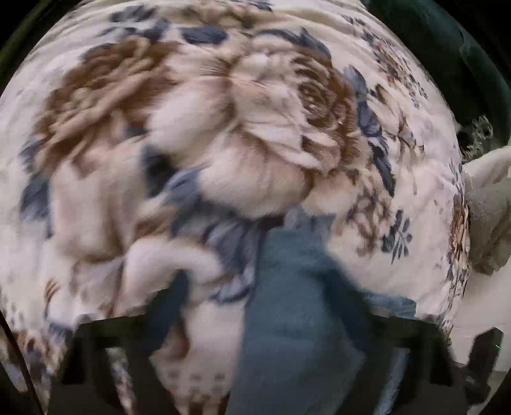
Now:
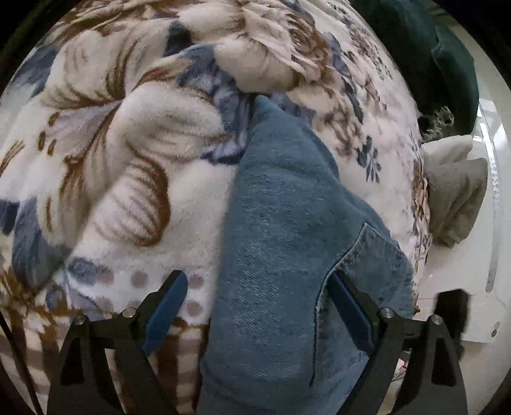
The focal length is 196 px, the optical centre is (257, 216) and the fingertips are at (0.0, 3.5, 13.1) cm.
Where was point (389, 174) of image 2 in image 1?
[423, 235]
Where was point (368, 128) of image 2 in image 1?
[400, 197]
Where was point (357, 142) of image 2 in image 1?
[384, 227]
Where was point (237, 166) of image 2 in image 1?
[244, 302]
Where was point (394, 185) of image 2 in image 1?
[428, 244]
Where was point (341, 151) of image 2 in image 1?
[363, 250]
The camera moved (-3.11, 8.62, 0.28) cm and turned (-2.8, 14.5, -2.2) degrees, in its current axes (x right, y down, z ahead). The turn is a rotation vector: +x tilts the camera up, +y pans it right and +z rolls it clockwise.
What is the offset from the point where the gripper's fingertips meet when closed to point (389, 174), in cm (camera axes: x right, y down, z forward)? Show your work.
Match in image 1: (423, 235)
Lens distortion: too large to triangulate
Depth by eye ≈ 23.6 cm
Right of the camera ≈ 19.5 cm
Down from the camera ≈ -6.2 cm
Offset = (right, down, depth) - fingertips = (19.5, -6.2, 23.6) - (0.0, 3.5, 13.1) = (19.5, -9.7, 10.5) cm
Between the fingers? no
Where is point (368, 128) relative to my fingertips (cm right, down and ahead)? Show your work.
Match in image 1: (400, 197)
Lens distortion: too large to triangulate
Depth by eye ≈ 20.3 cm
Right of the camera ≈ 14.1 cm
Down from the camera ≈ -11.2 cm
Offset = (right, down, depth) - fingertips = (14.1, -11.2, 20.3) - (0.0, 3.5, 13.1) = (14.1, -14.7, 7.2) cm
Between the fingers? no
